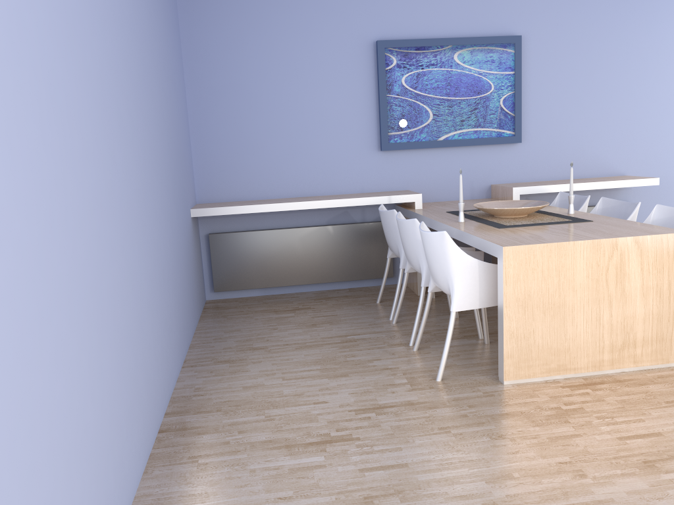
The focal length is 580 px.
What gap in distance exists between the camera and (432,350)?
354 cm

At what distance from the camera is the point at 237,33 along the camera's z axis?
4737mm

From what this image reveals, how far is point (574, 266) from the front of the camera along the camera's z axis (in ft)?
9.60

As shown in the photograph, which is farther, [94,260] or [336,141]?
[336,141]

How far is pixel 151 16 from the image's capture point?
11.1 feet

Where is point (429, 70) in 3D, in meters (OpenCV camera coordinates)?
(0.78, -1.54, 4.92)

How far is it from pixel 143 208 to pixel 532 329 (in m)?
2.00

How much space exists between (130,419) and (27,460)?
934 mm

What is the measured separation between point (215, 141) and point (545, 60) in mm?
2944

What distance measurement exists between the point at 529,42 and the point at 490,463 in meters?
3.98

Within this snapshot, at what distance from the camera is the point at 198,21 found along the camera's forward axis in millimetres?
4684

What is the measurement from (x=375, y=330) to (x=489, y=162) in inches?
82.7

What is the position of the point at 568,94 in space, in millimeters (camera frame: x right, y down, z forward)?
(2052, -1404, 5176)

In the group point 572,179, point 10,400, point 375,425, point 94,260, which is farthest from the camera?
point 572,179

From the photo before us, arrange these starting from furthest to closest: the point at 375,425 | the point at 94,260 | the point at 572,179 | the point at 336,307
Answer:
1. the point at 336,307
2. the point at 572,179
3. the point at 375,425
4. the point at 94,260

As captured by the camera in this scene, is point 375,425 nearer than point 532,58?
Yes

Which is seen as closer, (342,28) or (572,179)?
(572,179)

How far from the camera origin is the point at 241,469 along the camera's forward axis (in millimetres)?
2325

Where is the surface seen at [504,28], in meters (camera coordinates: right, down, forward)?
(1.44, -1.92, 5.01)

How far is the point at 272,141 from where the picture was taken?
4.92 m

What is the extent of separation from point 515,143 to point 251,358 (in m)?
3.11

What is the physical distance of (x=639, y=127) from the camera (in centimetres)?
531

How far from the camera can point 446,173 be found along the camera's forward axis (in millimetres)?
5156
